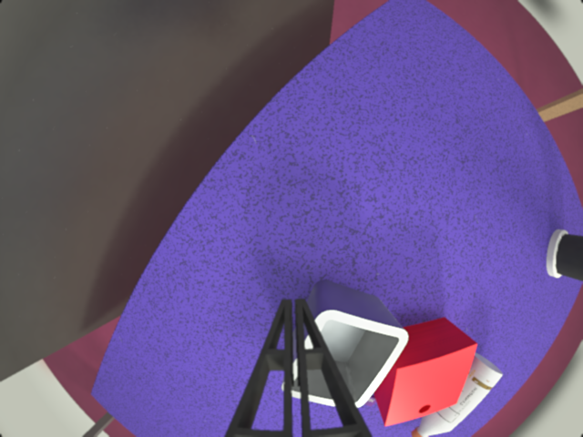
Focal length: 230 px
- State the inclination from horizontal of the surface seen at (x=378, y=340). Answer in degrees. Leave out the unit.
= 90
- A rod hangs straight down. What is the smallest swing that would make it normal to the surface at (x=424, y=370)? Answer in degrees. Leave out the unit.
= 0
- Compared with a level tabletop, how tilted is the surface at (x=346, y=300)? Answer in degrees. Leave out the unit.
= 90
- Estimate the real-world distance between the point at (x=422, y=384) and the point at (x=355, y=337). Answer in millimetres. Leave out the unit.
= 99
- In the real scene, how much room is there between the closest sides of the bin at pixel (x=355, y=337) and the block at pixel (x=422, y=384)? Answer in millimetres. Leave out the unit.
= 11
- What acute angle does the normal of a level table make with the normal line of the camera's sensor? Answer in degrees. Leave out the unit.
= 4
